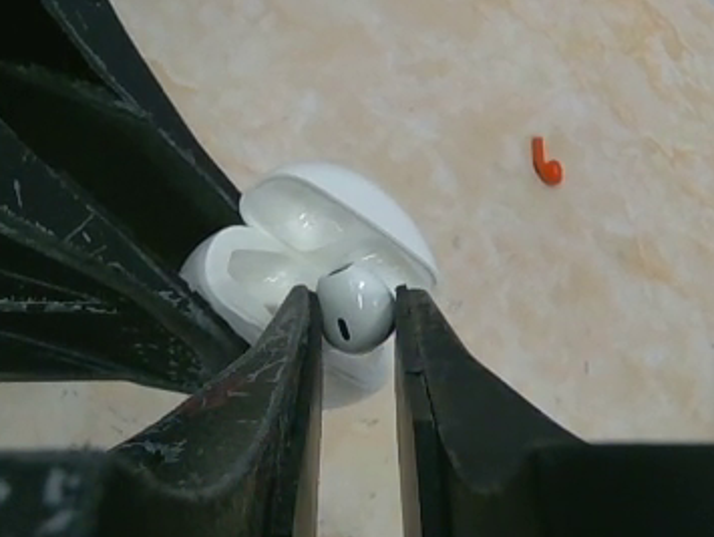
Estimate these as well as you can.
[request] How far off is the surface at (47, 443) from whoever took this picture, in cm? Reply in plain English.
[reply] The camera sees the surface at (47, 443) at a depth of 32.8 cm.
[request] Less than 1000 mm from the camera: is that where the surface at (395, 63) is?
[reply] yes
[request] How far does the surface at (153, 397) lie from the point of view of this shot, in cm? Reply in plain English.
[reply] The surface at (153, 397) has a depth from the camera of 35.1 cm.
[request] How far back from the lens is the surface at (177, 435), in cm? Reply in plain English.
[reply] Looking through the camera, the surface at (177, 435) is about 8.2 cm away.
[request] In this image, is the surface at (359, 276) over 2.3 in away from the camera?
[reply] yes
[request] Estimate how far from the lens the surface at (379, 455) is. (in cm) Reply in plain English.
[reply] From the viewpoint of this photo, the surface at (379, 455) is 38.8 cm away.
